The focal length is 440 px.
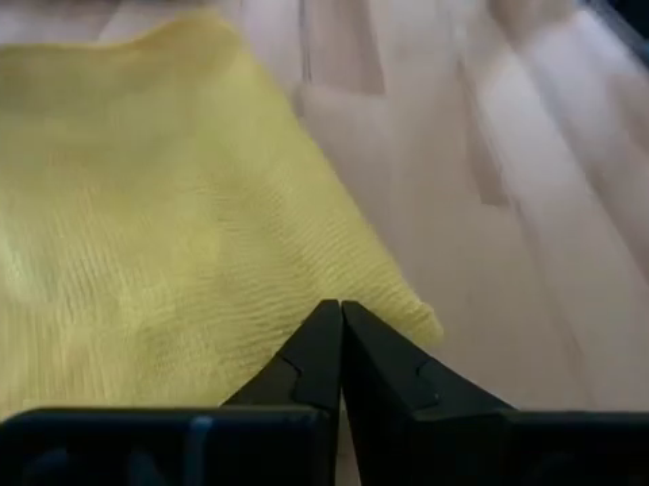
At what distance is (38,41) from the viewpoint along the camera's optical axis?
177mm

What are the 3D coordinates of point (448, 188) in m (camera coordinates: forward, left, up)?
(0.170, -0.047, 0.021)

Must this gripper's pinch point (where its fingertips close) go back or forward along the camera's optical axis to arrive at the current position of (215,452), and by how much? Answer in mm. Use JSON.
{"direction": "back", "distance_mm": 76}

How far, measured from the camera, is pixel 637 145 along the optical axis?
0.224m

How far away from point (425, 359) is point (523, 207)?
0.398 feet

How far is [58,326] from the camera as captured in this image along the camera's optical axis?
102mm

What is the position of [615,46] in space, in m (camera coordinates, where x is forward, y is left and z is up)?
(0.307, -0.200, 0.135)

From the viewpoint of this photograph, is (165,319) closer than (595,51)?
Yes

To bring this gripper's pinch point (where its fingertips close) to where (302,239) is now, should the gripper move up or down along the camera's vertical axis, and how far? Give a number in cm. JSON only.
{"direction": "up", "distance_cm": 2.1}

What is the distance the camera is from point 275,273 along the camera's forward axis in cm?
12.2

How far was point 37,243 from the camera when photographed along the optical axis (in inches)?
4.50

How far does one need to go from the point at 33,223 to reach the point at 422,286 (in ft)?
0.376

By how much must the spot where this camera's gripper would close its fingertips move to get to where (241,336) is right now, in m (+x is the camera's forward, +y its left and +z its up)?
(0.000, 0.027, -0.004)

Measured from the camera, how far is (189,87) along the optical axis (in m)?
0.169

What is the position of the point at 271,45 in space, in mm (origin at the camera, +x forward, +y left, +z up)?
(213, 26, 97)

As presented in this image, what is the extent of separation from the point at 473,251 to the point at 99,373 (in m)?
0.119

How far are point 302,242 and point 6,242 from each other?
0.080 m

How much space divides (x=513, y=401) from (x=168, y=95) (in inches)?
6.11

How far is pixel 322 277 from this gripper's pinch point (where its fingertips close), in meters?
0.017

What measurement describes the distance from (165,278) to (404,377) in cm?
7.4

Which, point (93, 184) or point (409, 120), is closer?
point (93, 184)

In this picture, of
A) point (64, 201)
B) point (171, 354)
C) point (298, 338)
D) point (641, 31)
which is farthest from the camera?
point (641, 31)

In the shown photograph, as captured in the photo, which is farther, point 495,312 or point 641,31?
point 641,31

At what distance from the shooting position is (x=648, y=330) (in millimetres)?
145

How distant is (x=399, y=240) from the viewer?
0.482 ft

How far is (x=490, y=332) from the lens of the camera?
0.429 feet

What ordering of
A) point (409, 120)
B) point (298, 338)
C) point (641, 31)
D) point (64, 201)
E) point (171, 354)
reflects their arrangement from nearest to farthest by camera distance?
point (298, 338) < point (171, 354) < point (64, 201) < point (409, 120) < point (641, 31)
